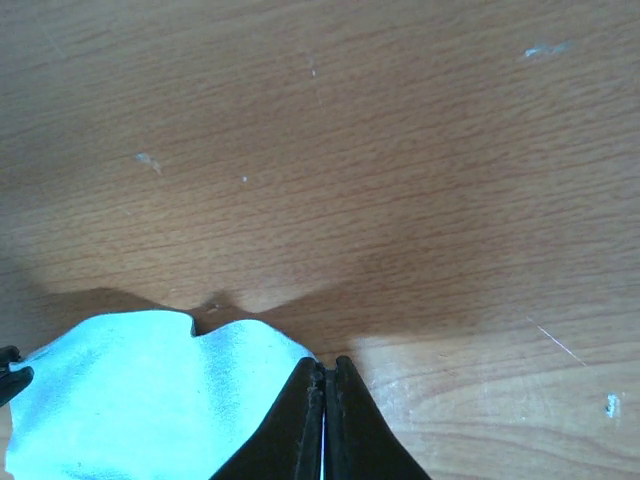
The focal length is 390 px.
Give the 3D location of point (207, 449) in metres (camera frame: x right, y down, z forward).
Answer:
(-0.036, 0.068, 0.124)

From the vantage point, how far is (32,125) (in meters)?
0.118

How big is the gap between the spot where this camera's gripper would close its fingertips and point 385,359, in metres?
0.022

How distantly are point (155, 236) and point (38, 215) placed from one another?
4.2 centimetres

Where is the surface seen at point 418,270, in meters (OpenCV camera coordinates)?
(0.026, 0.008, 0.102)

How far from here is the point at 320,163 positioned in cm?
10.2

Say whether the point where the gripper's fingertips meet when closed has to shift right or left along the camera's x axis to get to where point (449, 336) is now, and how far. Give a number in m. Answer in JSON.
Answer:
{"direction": "right", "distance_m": 0.033}

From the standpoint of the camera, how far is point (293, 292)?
0.111m

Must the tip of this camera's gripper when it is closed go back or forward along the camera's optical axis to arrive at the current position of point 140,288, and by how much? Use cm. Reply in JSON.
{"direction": "forward", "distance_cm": 2.6}

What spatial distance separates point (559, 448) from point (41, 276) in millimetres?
165

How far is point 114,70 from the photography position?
0.355 ft

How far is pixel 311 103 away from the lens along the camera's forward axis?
99 millimetres

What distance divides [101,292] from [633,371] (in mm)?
151

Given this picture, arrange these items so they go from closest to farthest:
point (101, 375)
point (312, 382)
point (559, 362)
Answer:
point (312, 382), point (559, 362), point (101, 375)

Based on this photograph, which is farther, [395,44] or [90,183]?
[90,183]

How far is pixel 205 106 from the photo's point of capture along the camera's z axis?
10.5cm

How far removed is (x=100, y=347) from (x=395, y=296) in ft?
0.308

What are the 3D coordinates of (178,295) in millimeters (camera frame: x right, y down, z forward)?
(-43, 17, 119)

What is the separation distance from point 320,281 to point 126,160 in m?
0.066

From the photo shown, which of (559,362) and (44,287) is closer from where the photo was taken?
(559,362)

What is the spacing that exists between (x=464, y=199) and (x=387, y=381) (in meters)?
0.055

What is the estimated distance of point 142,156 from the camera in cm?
11.2

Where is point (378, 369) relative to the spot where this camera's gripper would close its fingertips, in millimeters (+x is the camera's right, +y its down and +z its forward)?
(15, 4, 14)

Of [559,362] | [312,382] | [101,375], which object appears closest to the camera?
[312,382]

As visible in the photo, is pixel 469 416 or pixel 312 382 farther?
pixel 469 416

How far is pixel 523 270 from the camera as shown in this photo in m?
0.097

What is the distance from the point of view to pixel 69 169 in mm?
118
